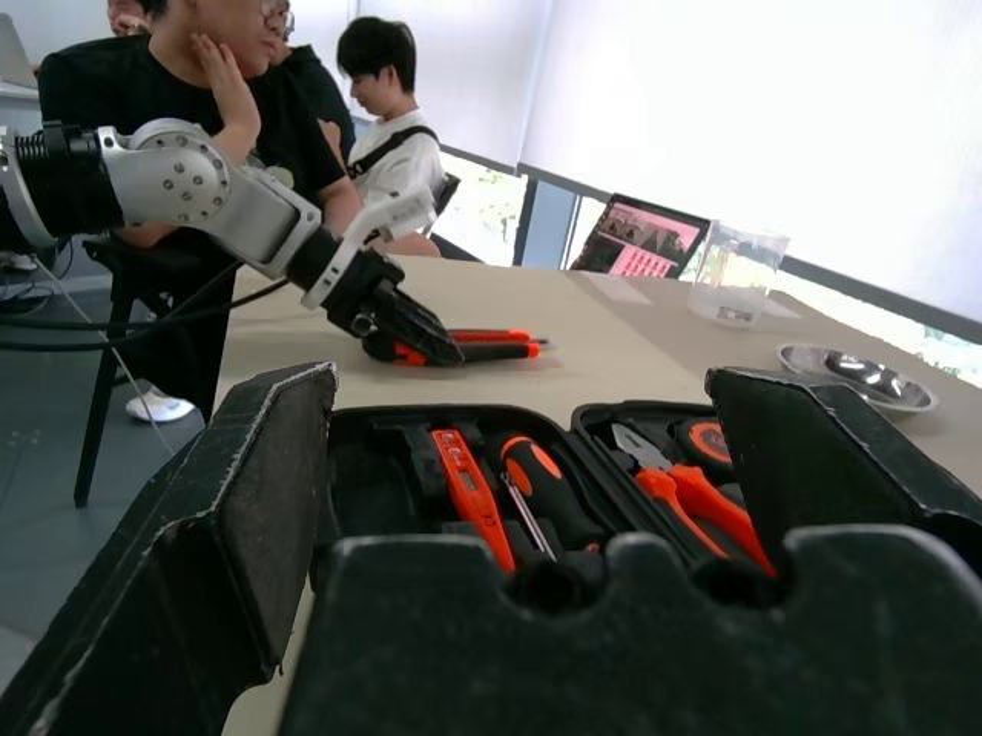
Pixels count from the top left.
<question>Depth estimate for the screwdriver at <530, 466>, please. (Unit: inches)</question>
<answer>about 12.6 in</answer>
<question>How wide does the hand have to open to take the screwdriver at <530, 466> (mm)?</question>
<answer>about 24 mm</answer>
